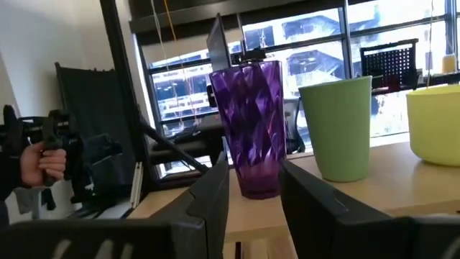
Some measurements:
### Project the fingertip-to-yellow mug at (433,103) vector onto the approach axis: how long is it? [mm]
About 165 mm.

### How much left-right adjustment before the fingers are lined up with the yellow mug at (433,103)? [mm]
Right by 219 mm.

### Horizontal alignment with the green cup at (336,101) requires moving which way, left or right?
Right.

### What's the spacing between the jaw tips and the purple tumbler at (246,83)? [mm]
About 146 mm.

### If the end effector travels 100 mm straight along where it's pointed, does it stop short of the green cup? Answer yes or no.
Yes.

